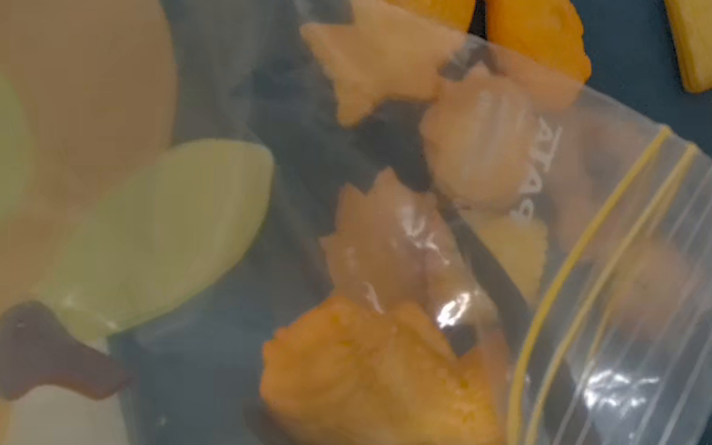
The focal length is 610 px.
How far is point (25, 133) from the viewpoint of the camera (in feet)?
0.58

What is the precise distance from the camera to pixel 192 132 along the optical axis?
18.6 centimetres

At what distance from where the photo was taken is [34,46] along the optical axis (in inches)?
7.17

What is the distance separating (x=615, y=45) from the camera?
0.22m

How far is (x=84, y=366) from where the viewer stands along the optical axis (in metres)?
0.17

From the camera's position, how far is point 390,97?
0.634 feet

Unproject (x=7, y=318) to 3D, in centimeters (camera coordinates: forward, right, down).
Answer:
(16.9, -7.4, 2.2)

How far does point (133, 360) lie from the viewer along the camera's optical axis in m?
0.17

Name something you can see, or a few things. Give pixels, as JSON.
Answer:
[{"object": "clear bag", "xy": [641, 287]}]

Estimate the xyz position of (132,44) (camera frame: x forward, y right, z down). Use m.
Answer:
(0.187, -0.052, -0.041)

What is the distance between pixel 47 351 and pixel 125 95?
61 millimetres

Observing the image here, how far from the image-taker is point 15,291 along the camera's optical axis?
0.17 meters
